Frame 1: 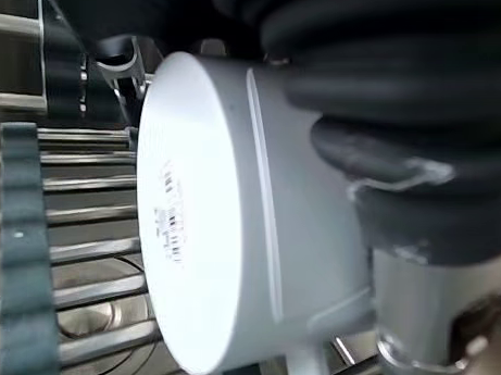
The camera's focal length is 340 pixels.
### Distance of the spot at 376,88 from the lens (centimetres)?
about 4.6cm

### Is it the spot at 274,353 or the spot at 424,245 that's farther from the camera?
the spot at 274,353

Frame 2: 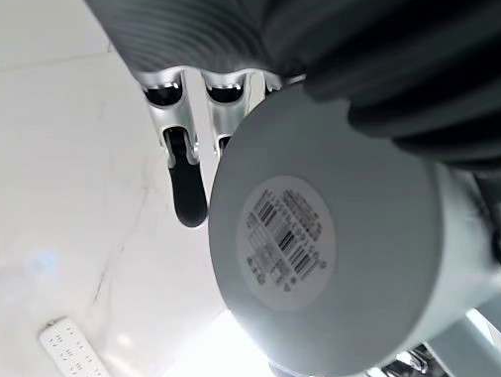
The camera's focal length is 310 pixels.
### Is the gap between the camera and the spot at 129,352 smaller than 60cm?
no

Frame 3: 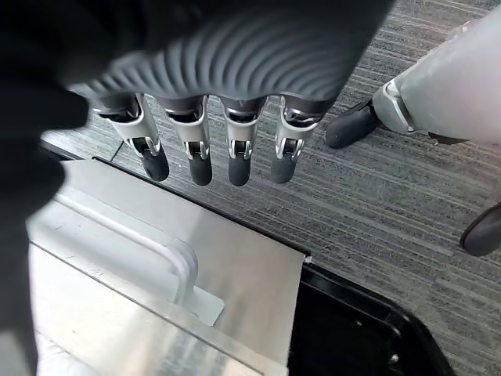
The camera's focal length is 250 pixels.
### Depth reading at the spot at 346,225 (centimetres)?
about 64.3cm

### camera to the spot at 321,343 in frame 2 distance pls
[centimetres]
about 8.1cm

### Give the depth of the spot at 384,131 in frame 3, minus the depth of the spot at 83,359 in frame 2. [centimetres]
-11.7cm

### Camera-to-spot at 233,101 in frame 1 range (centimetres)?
about 6.4cm

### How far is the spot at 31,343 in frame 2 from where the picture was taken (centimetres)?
about 65.3cm

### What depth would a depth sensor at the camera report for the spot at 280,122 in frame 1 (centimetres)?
about 6.2cm

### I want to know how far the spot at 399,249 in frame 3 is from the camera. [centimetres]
about 61.8cm

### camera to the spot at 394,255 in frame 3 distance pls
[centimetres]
about 62.3cm

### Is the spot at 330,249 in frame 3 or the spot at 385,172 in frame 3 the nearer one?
the spot at 385,172 in frame 3

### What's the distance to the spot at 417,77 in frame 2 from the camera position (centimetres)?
about 5.4cm

